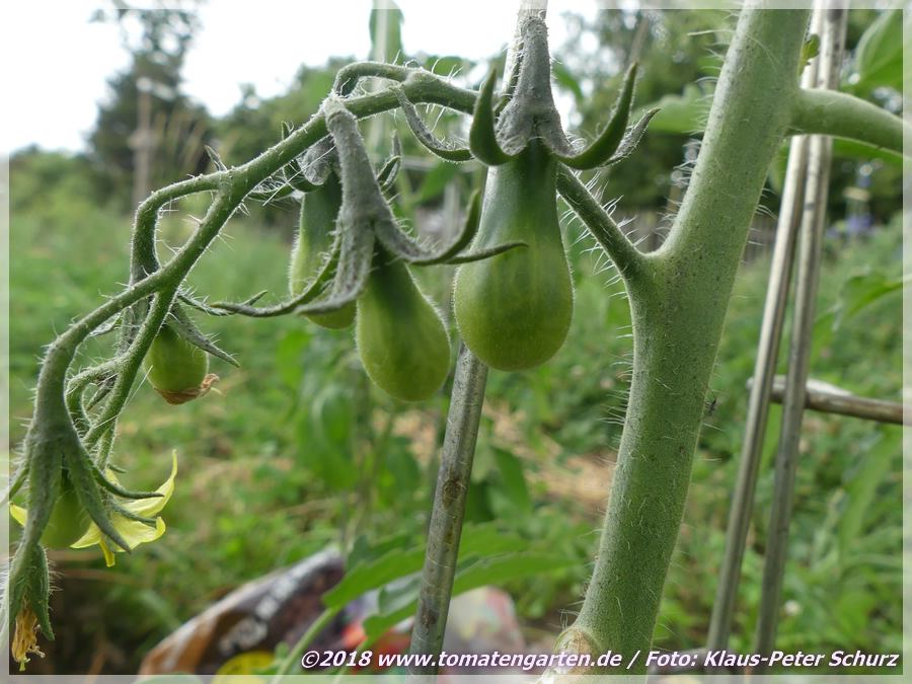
How long is the yellow tomato flower at (124, 523) from one end to the other, in meters? Answer: 0.027 m
Looking at this photo, what's the depth of the yellow tomato flower at (124, 523), in meters? Answer: 0.158 m
To pick up the thick main stem of tomato plant at (684, 335), how wide is it across, in meters? Answer: 0.015 m
For my lab report, what is the width of the pear-shaped green tomato at (521, 277), in meters? Answer: 0.017 m
How distant is the vertical support pole at (762, 374) from the thin metal rod at (800, 347), in meters? Answer: 0.011 m
